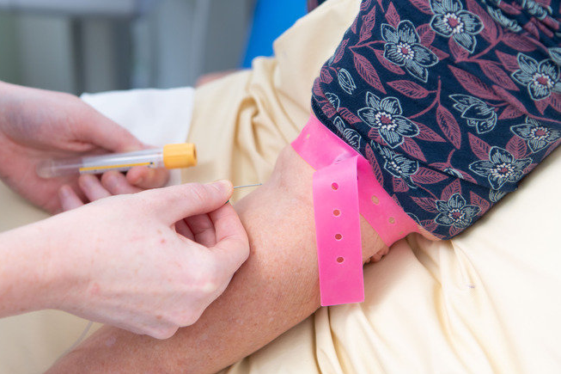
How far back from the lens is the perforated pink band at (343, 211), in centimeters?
34 cm from the camera.
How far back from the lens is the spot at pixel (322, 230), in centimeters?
35 cm from the camera.
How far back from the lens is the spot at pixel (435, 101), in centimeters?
32 cm from the camera.
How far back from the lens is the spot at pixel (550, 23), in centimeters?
28 cm from the camera.
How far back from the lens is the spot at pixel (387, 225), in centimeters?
37 cm from the camera.
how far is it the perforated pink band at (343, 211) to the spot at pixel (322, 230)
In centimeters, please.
About 2 cm, straight-line.
